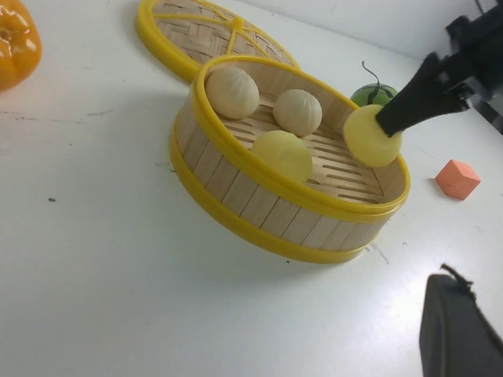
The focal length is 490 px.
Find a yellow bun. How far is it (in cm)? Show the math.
Pixel: (373, 148)
Endpoints: (354, 111), (389, 163)
Apparent size = sqrt((389 - 354)**2 + (163 - 111)**2) = 63 px
True size ~ 6.0 cm
Depth = focal length * true size / apparent size = 490 * 6.0 / 63 = 46.7 cm
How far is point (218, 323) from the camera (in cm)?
31.8
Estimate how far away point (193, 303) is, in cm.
32.0
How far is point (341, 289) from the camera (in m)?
0.401
